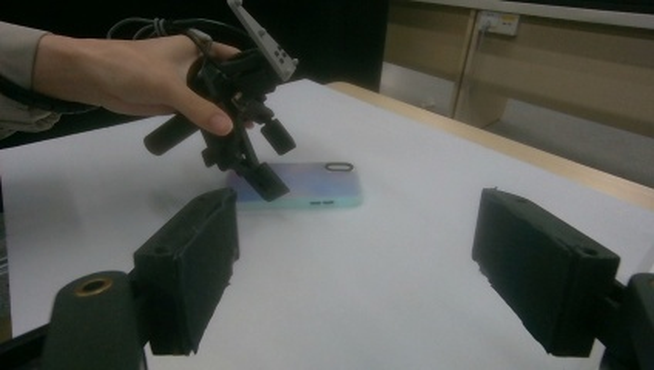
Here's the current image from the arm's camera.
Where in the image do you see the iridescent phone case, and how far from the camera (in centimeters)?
x=312, y=185, 37.0cm

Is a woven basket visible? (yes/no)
no

